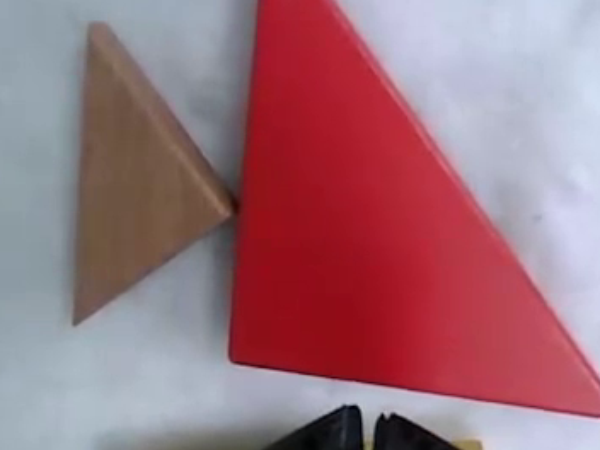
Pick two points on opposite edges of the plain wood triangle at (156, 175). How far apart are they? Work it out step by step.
Real span ≈ 2.1 cm
Edges: (79, 172), (221, 178)
Span in the image = √((221 - 79)² + (178 - 172)²) = 142 px
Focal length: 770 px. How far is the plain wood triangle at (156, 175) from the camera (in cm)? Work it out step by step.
Depth = focal length × real span / span in the image = 770 × 2.1 / 142 = 11.4 cm
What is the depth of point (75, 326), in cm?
13.1
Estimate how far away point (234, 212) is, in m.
0.12
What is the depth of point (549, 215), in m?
0.12
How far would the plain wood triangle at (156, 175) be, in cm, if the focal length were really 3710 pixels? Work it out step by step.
Depth = focal length × real span / span in the image = 3710 × 2.1 / 142 = 54.9 cm
